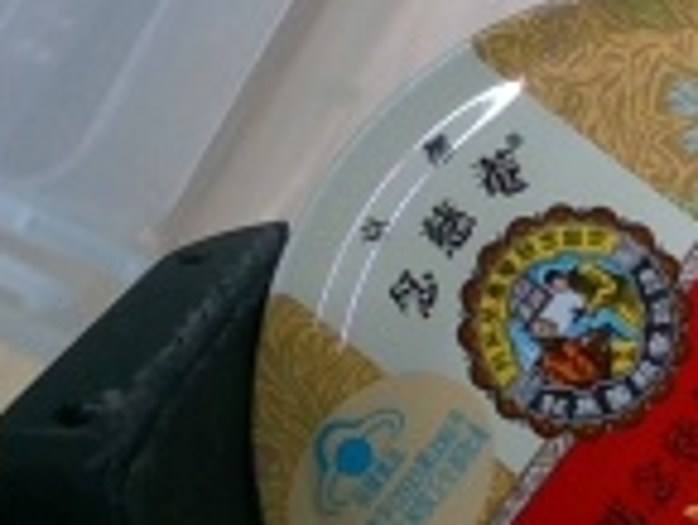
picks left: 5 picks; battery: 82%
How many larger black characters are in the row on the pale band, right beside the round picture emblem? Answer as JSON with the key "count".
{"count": 3}
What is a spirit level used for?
A spirit level is used to check whether a surface is perfectly horizontal or vertical.
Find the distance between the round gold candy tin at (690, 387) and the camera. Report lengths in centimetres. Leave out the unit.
7.7
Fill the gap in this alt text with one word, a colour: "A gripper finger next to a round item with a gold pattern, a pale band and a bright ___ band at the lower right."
Red
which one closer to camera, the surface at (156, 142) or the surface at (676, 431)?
surface at (676, 431)
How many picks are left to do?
There are 5 picks left to do.
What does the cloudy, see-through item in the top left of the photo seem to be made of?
It seems to be made of translucent plastic.
